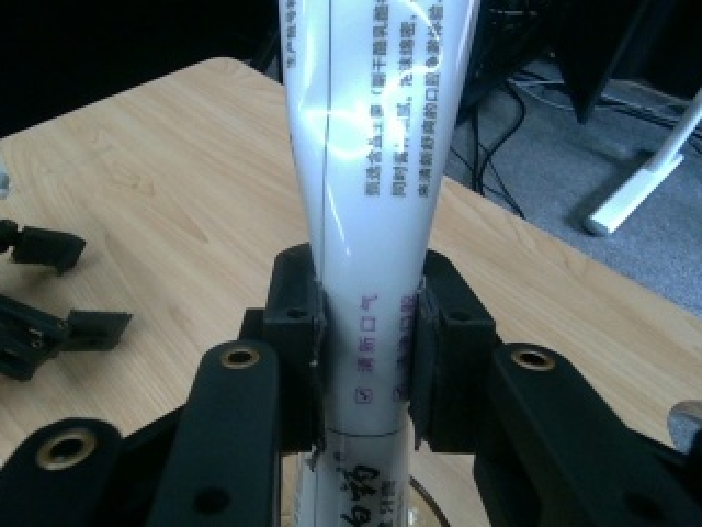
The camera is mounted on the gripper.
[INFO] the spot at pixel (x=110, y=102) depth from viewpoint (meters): 0.46
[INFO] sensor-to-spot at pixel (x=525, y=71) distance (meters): 1.84
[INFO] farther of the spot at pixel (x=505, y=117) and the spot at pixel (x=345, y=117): spot at pixel (x=505, y=117)
